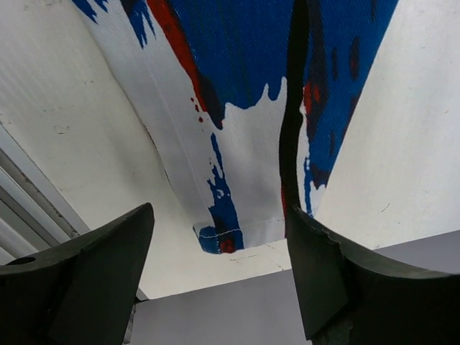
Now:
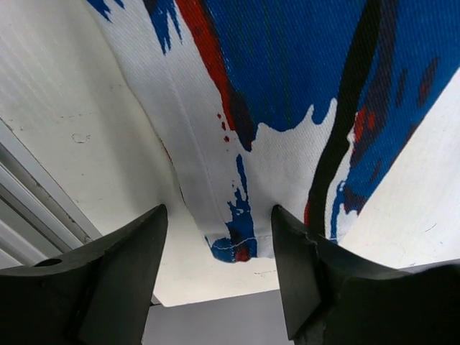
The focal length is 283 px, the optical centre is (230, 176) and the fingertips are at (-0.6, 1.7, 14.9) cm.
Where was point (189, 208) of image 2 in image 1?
[175, 192]
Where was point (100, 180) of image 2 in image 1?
[82, 168]
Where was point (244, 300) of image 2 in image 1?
[230, 288]
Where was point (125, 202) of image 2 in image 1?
[107, 188]
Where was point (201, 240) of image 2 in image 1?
[189, 229]
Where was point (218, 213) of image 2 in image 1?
[202, 197]
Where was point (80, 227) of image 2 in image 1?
[67, 221]
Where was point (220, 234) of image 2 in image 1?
[205, 223]
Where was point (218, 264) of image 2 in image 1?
[205, 255]
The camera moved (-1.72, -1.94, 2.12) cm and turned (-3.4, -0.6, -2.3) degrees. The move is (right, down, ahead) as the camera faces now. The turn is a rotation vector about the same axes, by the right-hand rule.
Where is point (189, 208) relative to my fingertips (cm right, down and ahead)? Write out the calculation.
Match in image 1: (175, 192)
Lens distortion: small
Corrected for the turn = (175, 192) rotated by (3.4, 0.6, 2.3) degrees = (178, 173)
Disparity in y = 173 - 208 = -35 px
Pixels from centre = 173 - 176 = -3 px
Depth = (focal length * move down - pixels from centre * move ahead) / disparity = (283 * (-1.94) - (-3) * 2.12) / (-35) = (-549.02 - (-6.36)) / (-35) = -542.66 / (-35) = 15.5 cm
Right of the camera = (x - centre x) * depth / focal length = (189 - 230) * 15.5 / 283 = -2.2 cm
Down from the camera = (y - centre y) * depth / focal length = (208 - 176) * 15.5 / 283 = 1.8 cm
From the fingertips = (right, down, depth) - fingertips = (-2.2, 1.8, 15.5) - (-0.6, 1.7, 14.9) = (-1.6, 0.1, 0.6) cm
Between the fingers? yes
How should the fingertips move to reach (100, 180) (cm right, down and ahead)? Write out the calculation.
Match in image 1: (82, 168)
Lens distortion: small
Corrected for the turn = (82, 168) rotated by (3.4, 0.6, 2.3) degrees = (86, 145)
Disparity in y = 145 - 180 = -35 px
Pixels from centre = 145 - 176 = -31 px
Depth = (focal length * move down - pixels from centre * move ahead) / disparity = (283 * (-1.94) - (-31) * 2.12) / (-35) = (-549.02 - (-65.72)) / (-35) = -483.3 / (-35) = 13.8 cm
Right of the camera = (x - centre x) * depth / focal length = (100 - 230) * 13.8 / 283 = -6.3 cm
Down from the camera = (y - centre y) * depth / focal length = (180 - 176) * 13.8 / 283 = 0.2 cm
From the fingertips = (right, down, depth) - fingertips = (-6.3, 0.2, 13.8) - (-0.6, 1.7, 14.9) = (-5.7, -1.5, -1.1) cm
Between the fingers? no
